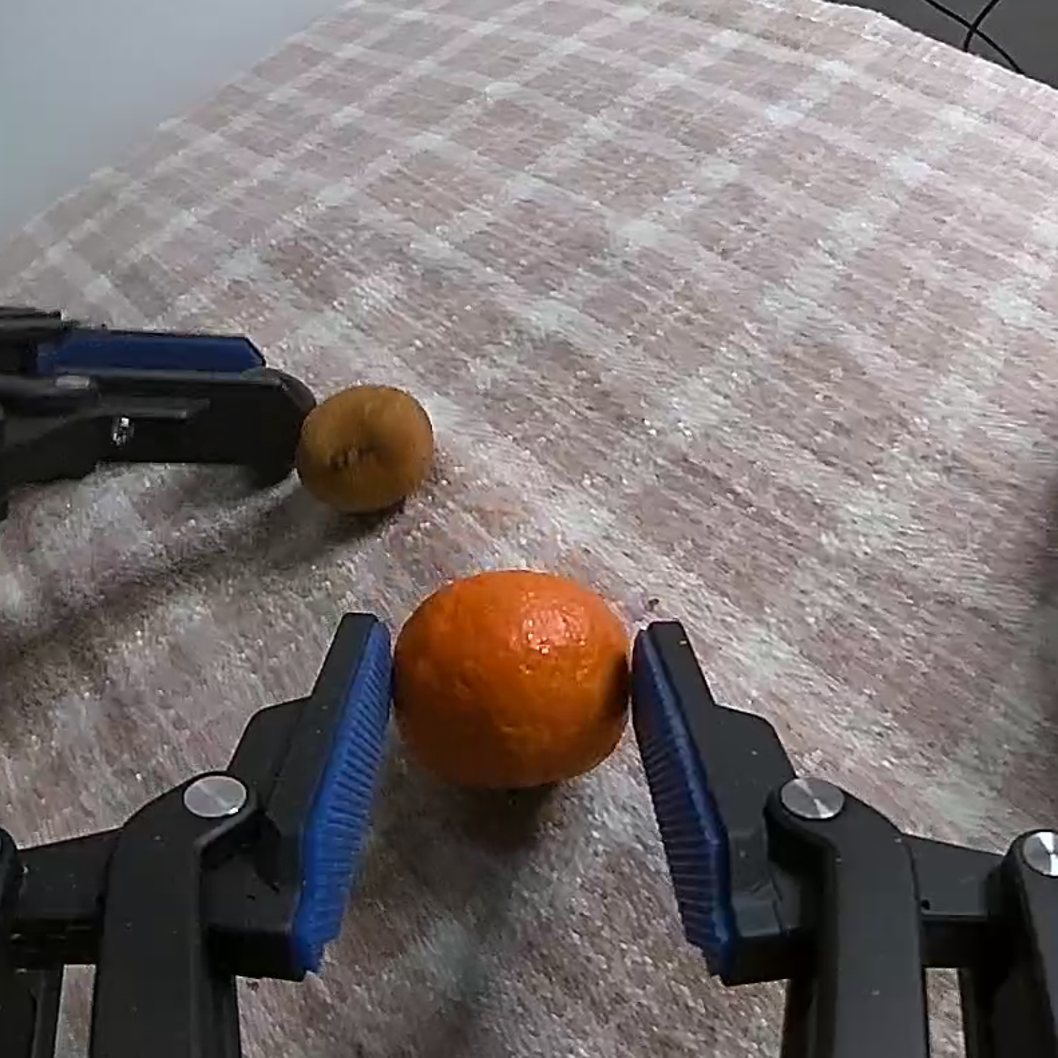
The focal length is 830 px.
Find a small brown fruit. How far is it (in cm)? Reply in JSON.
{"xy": [365, 448], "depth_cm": 17.1}
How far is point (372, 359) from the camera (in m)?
0.216
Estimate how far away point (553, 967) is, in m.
0.117
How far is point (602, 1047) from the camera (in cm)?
10.6
